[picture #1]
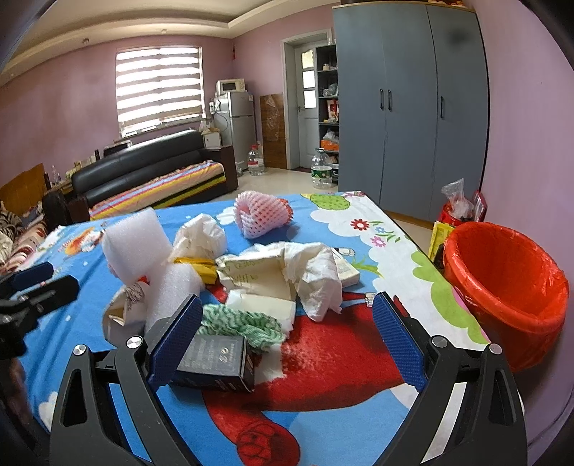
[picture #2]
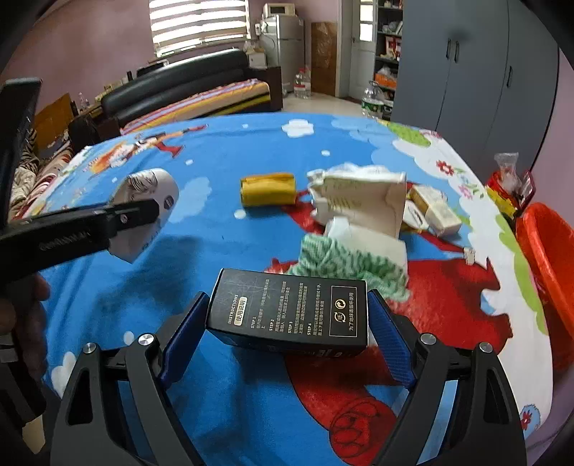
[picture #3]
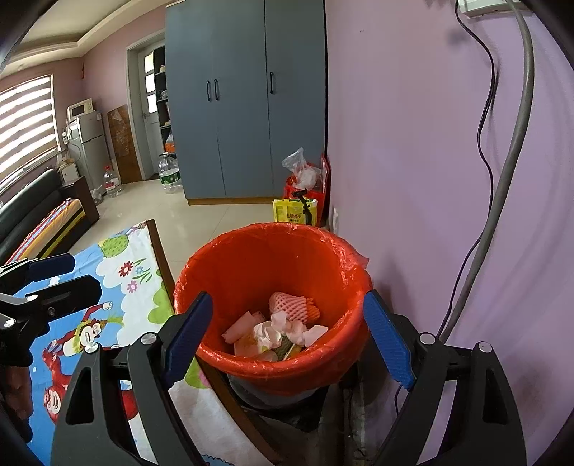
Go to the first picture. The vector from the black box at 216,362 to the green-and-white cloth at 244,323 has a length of 4.8 centimeters.
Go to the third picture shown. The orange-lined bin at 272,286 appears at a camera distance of 43.7 centimeters.
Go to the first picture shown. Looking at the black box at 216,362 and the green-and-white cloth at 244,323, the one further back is the green-and-white cloth.
